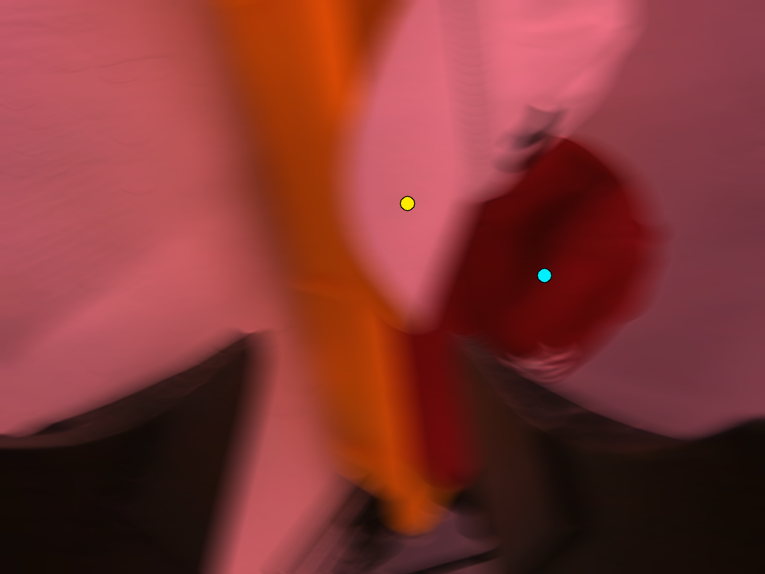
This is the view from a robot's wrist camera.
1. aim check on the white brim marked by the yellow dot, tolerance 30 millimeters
Yes.
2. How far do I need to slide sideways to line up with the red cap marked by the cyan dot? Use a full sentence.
Lining my fingers up with the red cap marked by the cyan dot takes a sideways move of 109 millimeters right.
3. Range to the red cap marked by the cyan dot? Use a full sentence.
The estimated depth of the red cap marked by the cyan dot from the camera is 286 millimeters.
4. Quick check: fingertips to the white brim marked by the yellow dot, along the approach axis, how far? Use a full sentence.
Depth-wise, along the approach, the white brim marked by the yellow dot lies in front of the fingers by 63 millimeters.
